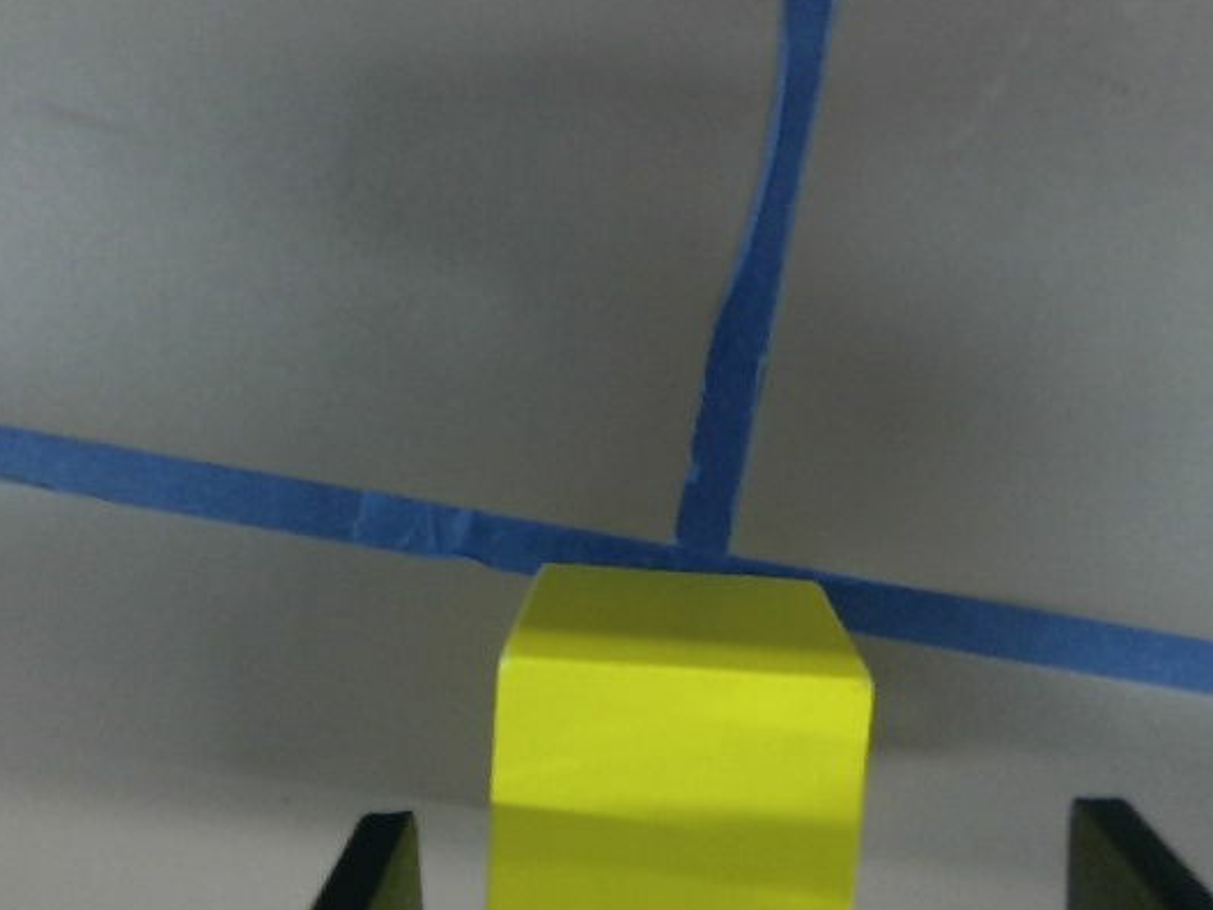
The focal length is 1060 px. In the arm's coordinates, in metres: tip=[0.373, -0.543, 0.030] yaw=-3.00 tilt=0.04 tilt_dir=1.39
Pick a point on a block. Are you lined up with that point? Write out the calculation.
Block: at (683, 791)
Where the gripper would land: (736, 828)
Gap right in the image ~ -0.008 m
Gap up in the image ~ 0.012 m
Image right, in the arm's axes = (cos(yaw), sin(yaw)) = (cos(-3.00), sin(-3.00)) = (-0.990, -0.141)
Image up, in the arm's axes = (-sin(yaw), cos(yaw)) = (0.141, -0.990)
Move = gap right * image right + gap up * image up = -0.008 * (-0.990, -0.141) + 0.012 * (0.141, -0.990) = (0.010, -0.011) m
New position = tip + move = (0.373, -0.543) + (0.010, -0.011) = (0.383, -0.554) m
Distance to move = sqrt(0.010**2 + (-0.011)**2) = 0.015 m
Lined up (within 0.02 m)? 0.015 < 0.02, so yes
